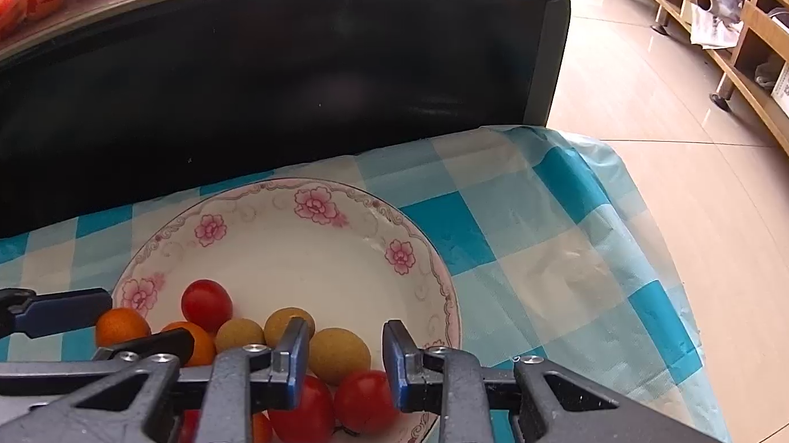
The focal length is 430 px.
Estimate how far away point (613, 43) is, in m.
0.95
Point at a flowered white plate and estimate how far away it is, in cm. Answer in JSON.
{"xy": [328, 249], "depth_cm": 23.7}
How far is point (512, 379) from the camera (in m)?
0.09
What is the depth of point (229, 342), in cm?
19.2
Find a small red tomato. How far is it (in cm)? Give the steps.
Pixel: (204, 301)
Endpoints: (187, 286), (224, 322)
Apparent span = √((224 - 187)² + (322 - 286)²) = 52 px
Actual span ≈ 2.6 cm
Distance from the camera = focal length × actual span / apparent span = 430 × 2.6 / 52 = 21.5 cm
